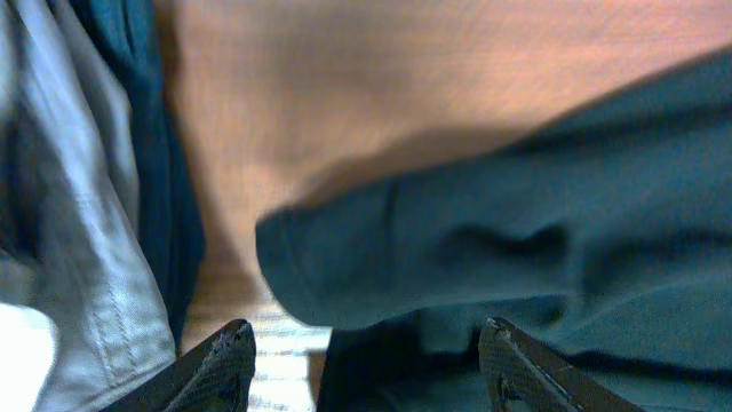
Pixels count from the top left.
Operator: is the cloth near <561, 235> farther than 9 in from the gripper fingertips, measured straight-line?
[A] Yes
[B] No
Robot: [B] No
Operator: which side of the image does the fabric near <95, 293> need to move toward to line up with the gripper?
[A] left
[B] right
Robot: [B] right
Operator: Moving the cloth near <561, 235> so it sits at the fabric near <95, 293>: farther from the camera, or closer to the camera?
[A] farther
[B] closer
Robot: [B] closer
